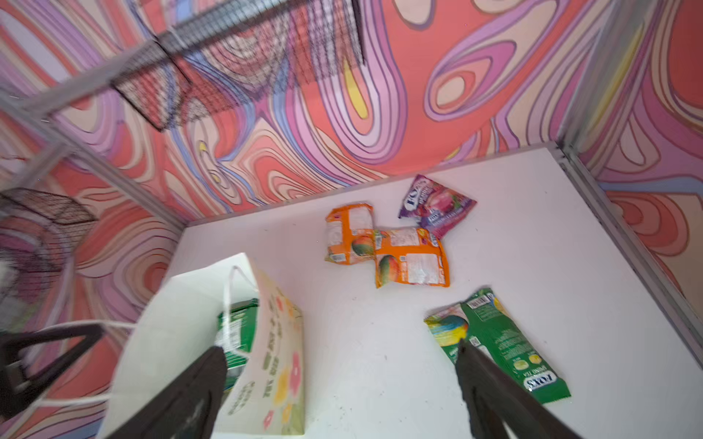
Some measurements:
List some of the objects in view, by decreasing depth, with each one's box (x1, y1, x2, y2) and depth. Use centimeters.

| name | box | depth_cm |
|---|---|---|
| orange candy bag | [326, 203, 374, 265] | 58.7 |
| purple candy bag | [398, 175, 477, 239] | 54.4 |
| orange candy bag | [375, 227, 450, 288] | 51.4 |
| black wire basket | [111, 0, 364, 131] | 50.5 |
| green candy bag | [424, 288, 571, 404] | 41.6 |
| white paper bag | [98, 253, 304, 438] | 40.9 |

